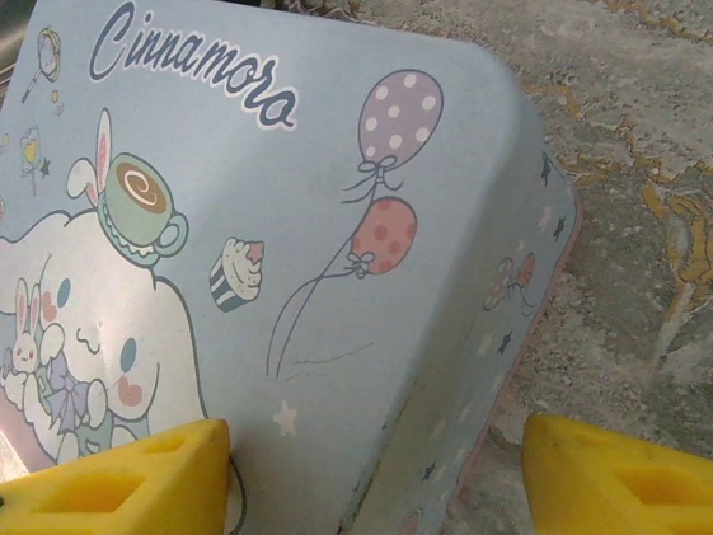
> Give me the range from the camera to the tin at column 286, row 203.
approx. 9.3 centimetres
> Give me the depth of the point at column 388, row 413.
approx. 7.8 centimetres
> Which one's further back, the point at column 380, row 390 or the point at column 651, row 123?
the point at column 651, row 123
